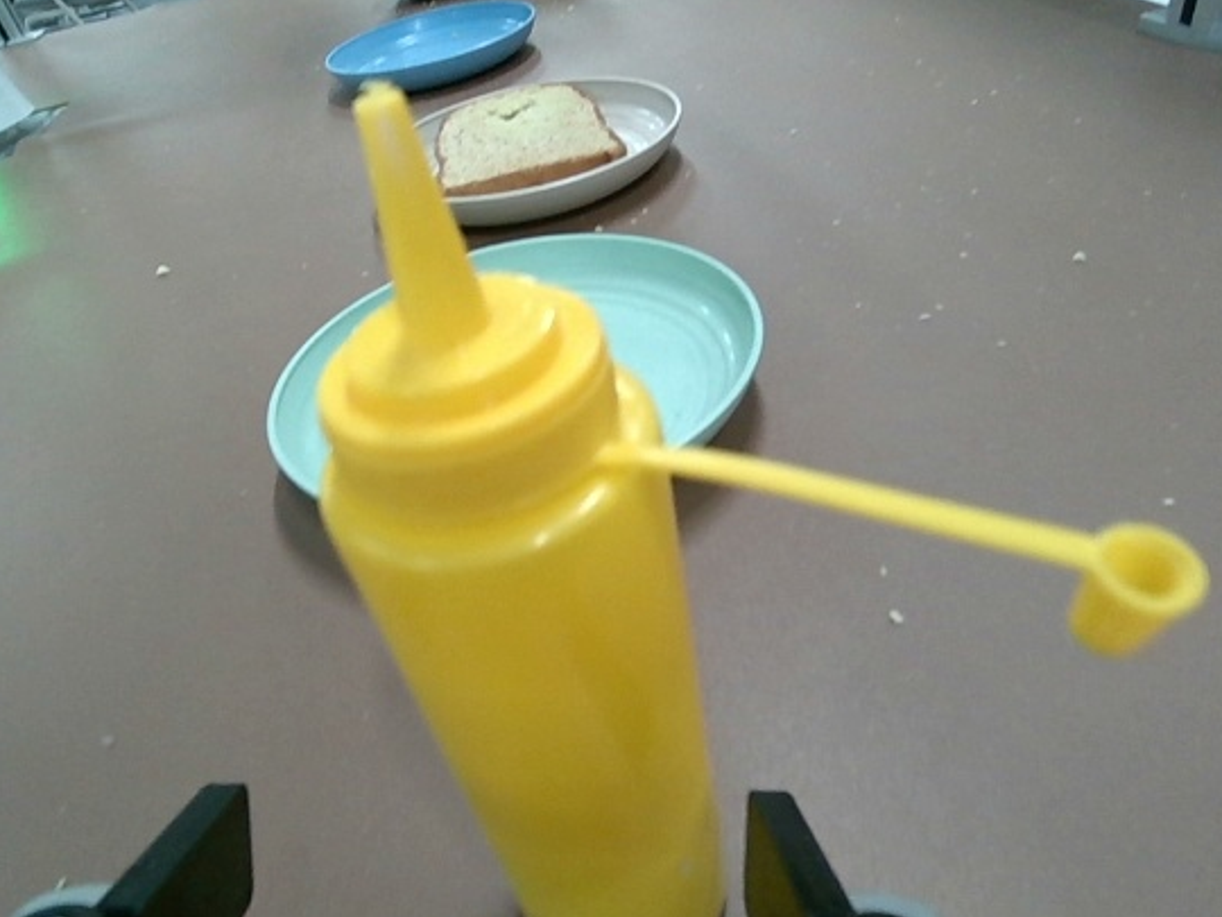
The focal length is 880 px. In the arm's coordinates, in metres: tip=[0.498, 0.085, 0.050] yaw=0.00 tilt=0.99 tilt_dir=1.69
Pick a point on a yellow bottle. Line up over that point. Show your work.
Yellow bottle: pixel (526, 673)
Going straight down, the gripper lands at: (507, 811)
Gap right in the image ≈ 0.017 m
Gap up in the image ≈ -0.014 m, after correcting for the viewing angle (in raw pixels, the point is above the landing spot)
Image right, in the arm's axes = (cos(yaw), sin(yaw)) = (cos(0.00), sin(0.00)) = (1.000, 0.000)
Image up, in the arm's axes = (-sin(yaw), cos(yaw)) = (0.000, 1.000)
Move = gap right * image right + gap up * image up = 0.017 * (1.000, 0.000) + (-0.014) * (0.000, 1.000) = (0.017, -0.014) m
Target = tip + move = (0.498, 0.085) + (0.017, -0.014) = (0.515, 0.071) m
Distance to move = sqrt(0.017^2 + (-0.014)^2) = 0.022 m
Lined up already (within 0.02 m)? 0.022 >= 0.02, so no
